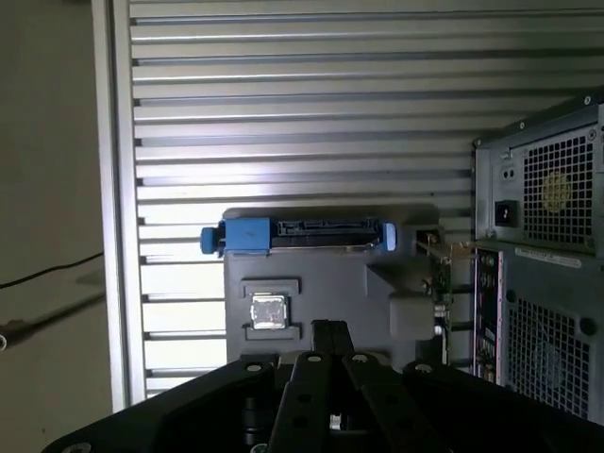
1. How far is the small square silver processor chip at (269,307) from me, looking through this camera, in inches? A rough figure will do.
About 14 in.
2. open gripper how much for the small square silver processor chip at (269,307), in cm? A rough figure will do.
About 3 cm.
